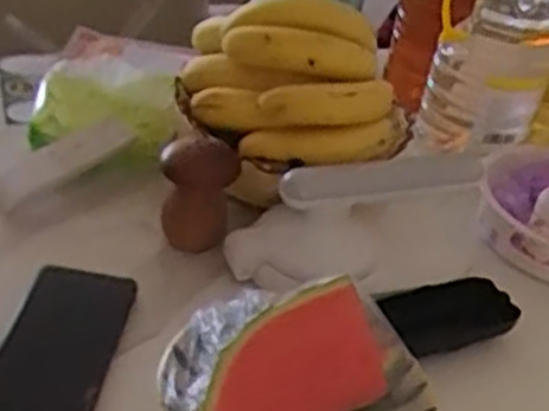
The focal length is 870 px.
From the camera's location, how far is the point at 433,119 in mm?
843

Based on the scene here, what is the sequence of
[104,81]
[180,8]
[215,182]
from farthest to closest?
[180,8] → [104,81] → [215,182]

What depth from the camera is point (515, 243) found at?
2.316 ft

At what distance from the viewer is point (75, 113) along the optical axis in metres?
0.784

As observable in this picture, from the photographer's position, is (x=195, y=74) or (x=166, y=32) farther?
(x=166, y=32)

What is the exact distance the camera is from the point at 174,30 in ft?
3.965

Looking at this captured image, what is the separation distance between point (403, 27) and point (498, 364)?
1.213ft

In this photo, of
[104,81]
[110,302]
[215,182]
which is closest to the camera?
[110,302]

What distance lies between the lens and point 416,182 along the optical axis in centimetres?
68.6

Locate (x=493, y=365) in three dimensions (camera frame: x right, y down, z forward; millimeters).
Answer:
(155, 113, 623)

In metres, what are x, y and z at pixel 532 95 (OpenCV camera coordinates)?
(0.227, -0.097, 0.779)

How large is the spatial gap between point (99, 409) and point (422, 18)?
0.514 meters

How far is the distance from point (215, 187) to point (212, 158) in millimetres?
24

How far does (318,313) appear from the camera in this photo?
1.841 feet

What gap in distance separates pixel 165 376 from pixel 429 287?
224 mm

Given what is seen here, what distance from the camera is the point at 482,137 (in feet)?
2.540

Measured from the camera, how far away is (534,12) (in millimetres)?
710

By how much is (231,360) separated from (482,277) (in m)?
0.231

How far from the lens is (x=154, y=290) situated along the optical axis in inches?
26.36

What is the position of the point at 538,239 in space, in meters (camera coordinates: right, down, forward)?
(0.205, 0.027, 0.686)

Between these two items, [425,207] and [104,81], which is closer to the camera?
[425,207]

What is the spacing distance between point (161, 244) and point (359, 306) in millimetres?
195

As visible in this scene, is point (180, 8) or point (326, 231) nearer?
point (326, 231)
